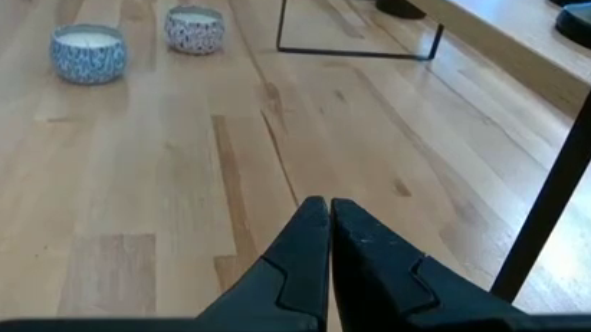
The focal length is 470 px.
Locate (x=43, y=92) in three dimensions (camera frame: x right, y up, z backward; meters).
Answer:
(-0.201, 0.059, -0.370)

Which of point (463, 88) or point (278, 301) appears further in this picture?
point (463, 88)

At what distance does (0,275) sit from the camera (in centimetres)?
22.4

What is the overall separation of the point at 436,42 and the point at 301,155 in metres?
0.358

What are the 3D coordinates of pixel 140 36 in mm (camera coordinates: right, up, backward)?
(-166, 139, -496)

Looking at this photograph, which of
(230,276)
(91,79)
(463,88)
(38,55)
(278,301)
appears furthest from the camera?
(463,88)

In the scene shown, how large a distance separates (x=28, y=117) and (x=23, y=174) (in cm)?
7.2

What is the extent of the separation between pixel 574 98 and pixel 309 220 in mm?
111

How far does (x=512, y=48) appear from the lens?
0.582 ft

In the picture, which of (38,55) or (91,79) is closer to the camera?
(91,79)

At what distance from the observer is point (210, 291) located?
0.779 ft

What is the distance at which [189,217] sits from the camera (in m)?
0.279

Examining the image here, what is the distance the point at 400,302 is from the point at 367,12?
70.9cm

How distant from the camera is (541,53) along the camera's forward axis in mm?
166

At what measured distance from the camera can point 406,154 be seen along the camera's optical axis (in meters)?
0.378

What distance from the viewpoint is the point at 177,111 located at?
379 mm

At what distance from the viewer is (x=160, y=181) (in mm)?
302

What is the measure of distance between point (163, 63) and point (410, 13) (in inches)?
16.91

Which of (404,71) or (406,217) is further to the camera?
(404,71)

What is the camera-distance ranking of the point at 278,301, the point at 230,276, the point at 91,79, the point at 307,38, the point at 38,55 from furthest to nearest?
the point at 307,38 → the point at 38,55 → the point at 91,79 → the point at 230,276 → the point at 278,301

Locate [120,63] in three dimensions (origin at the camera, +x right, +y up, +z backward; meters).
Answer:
(-0.150, 0.088, -0.397)

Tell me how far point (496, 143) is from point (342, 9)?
1.228 ft

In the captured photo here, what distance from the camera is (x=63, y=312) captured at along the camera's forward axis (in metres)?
0.214
